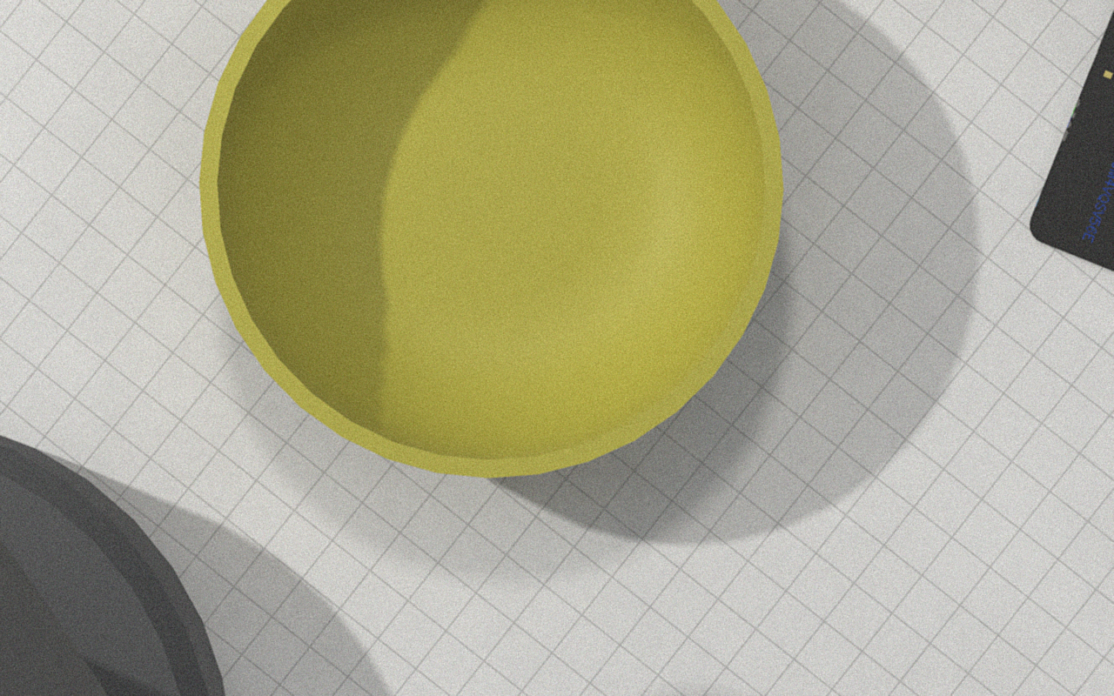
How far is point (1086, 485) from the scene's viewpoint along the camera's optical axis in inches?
24.54

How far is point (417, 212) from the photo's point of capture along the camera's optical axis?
2.035 ft

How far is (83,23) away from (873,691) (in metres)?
0.18

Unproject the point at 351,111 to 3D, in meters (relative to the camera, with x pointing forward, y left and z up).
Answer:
(0.620, 0.035, 0.041)

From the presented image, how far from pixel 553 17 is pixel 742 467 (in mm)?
84

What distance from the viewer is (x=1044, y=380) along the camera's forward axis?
624mm

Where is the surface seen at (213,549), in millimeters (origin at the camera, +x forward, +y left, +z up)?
(623, 59, -35)

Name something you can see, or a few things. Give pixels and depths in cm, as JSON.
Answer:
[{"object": "bowl", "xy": [491, 217], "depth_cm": 62.0}]

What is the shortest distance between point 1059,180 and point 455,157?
10.5cm

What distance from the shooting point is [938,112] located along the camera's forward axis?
62.5cm

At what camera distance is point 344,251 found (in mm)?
619

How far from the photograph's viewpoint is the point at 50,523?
58.8 centimetres

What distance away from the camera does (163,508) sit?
623 mm

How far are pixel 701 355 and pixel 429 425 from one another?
1.88 inches

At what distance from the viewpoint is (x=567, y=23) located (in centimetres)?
61.8
